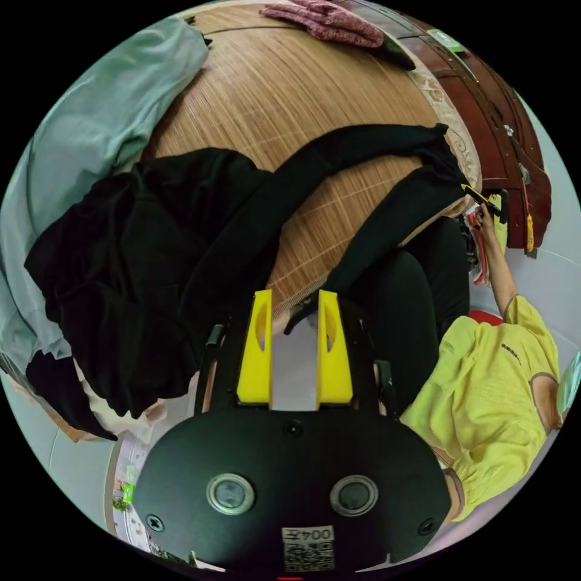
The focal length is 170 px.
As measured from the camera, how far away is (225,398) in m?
0.059

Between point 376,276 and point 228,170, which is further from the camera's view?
point 376,276

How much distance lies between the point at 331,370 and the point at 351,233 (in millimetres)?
279

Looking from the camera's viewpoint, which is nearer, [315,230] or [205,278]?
[205,278]

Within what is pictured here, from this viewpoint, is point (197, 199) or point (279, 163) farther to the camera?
point (279, 163)

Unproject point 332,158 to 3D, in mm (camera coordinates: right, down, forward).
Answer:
(67, -228, 226)

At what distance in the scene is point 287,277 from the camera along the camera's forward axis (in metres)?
0.271

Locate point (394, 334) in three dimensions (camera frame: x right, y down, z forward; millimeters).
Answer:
(237, 89, 346)

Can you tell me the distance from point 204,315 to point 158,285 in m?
0.070

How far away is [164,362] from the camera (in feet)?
0.621

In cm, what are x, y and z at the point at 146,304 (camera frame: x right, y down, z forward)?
(-16.6, 0.9, 15.2)

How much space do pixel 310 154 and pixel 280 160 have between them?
4.9 centimetres

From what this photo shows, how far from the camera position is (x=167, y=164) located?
0.133 meters

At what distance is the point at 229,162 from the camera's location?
0.574 feet

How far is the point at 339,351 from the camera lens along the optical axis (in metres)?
0.079

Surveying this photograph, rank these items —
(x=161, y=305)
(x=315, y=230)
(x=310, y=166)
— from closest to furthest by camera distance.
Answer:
(x=161, y=305) → (x=310, y=166) → (x=315, y=230)

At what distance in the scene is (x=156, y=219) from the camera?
0.383 ft

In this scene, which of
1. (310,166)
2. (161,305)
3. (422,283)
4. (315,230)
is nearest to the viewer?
(161,305)

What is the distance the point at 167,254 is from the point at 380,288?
1.269 feet

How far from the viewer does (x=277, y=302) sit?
0.901 ft

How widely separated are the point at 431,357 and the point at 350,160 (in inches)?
19.91

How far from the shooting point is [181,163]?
143 millimetres

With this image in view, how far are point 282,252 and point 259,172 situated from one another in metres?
0.122
